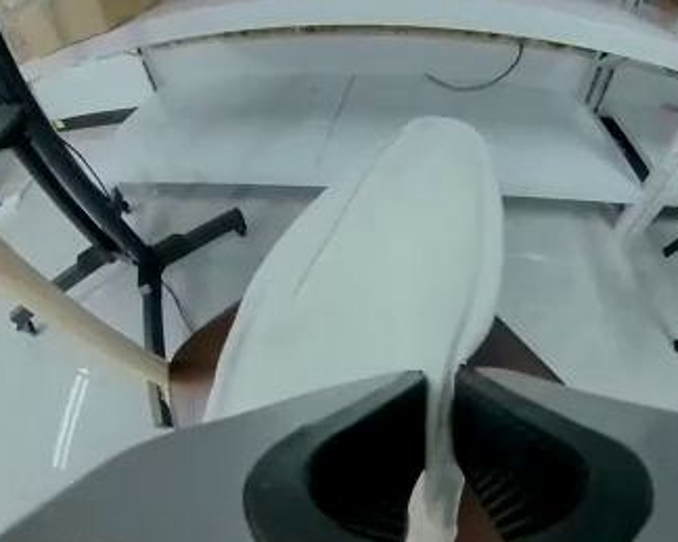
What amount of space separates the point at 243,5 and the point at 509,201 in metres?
0.887

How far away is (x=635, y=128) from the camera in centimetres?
75.0

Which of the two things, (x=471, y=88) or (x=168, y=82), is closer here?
(x=471, y=88)

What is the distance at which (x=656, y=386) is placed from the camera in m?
0.524

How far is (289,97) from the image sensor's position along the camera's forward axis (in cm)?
107.2

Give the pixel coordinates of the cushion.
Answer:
[381, 260]

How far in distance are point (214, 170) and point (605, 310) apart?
1.174m

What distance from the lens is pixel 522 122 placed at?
83.0 centimetres

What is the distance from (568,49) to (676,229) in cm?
80.5

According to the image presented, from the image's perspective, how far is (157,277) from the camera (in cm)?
83.1

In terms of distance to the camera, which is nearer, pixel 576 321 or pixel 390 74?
pixel 576 321

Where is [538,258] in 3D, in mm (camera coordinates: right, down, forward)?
(556, -23, 771)

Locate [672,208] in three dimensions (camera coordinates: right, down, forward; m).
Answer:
(1.219, -0.199, 0.735)

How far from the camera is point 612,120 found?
851 mm

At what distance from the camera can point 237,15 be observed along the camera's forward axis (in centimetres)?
50.9

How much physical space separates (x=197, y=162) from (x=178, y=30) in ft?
1.440

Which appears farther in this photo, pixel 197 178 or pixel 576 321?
pixel 197 178

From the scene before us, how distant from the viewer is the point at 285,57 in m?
1.136
